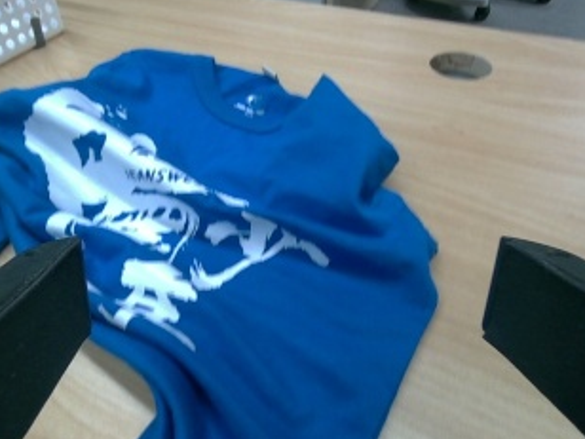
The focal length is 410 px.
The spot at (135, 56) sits 32.7 centimetres from the camera.
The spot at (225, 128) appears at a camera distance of 30.2 centimetres.
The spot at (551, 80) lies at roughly 34.9 centimetres from the camera.
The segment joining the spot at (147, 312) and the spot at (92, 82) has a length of 20.3 centimetres.
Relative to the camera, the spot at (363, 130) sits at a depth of 24.2 centimetres.
